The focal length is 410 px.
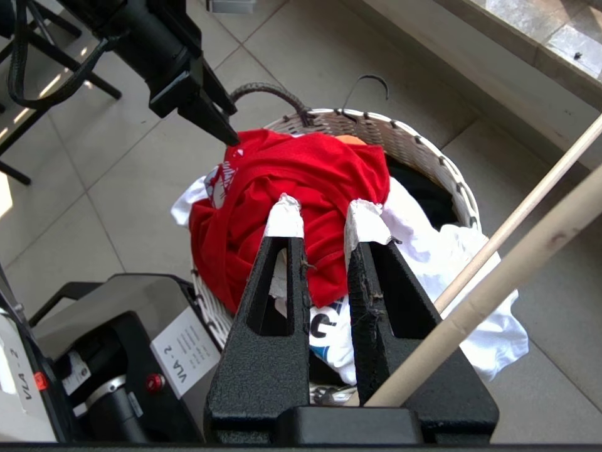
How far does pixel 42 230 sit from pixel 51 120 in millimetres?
371

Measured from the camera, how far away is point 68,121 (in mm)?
1252

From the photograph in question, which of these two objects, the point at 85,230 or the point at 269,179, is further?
the point at 85,230

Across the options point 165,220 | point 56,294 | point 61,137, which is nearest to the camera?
point 56,294

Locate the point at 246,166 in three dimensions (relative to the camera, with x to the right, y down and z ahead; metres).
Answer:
(-0.059, -0.064, 0.445)

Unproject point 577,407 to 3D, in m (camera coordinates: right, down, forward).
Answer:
(0.421, 0.276, 0.629)

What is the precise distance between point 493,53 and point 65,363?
878 mm

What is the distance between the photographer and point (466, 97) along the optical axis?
79.6 cm

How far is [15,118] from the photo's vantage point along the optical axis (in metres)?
1.341

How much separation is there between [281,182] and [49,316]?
61.5 cm

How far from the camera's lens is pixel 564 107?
0.556 meters

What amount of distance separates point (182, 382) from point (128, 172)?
2.284ft

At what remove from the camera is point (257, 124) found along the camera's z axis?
3.231 feet

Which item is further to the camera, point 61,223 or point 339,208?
point 61,223

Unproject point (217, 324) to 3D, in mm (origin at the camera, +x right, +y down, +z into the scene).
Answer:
(-105, 123, 512)

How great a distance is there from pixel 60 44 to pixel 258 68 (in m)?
0.821

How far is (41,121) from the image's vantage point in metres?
1.307

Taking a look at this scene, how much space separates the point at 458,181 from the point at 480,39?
0.973ft

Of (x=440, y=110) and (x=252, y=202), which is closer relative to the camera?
(x=252, y=202)

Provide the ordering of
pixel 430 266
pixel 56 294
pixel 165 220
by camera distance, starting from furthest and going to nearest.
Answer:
pixel 165 220
pixel 56 294
pixel 430 266

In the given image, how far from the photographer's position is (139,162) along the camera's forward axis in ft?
3.580

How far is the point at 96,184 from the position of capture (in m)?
1.134

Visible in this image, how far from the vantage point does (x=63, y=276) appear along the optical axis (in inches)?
43.18
